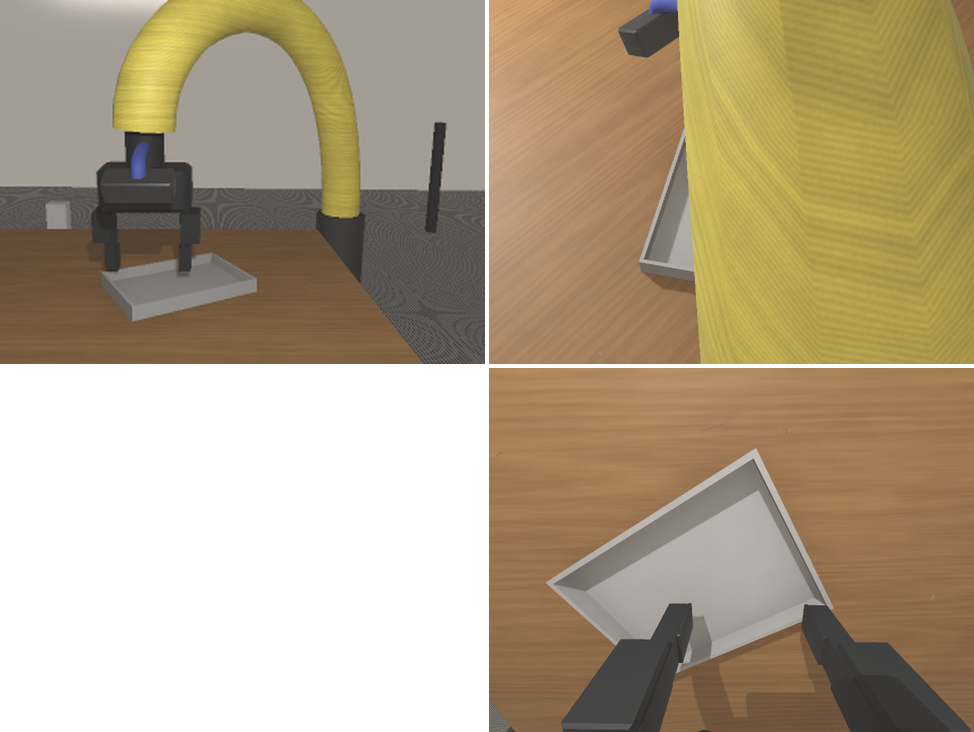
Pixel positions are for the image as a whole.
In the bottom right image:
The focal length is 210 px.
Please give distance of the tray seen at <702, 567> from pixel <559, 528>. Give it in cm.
about 9.5 cm
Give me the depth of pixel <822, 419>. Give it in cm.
about 10.8 cm
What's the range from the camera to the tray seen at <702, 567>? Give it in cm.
about 14.2 cm
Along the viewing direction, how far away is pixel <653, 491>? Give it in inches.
about 4.9 in
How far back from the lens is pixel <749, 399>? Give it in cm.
about 10.5 cm
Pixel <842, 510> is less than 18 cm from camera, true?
yes
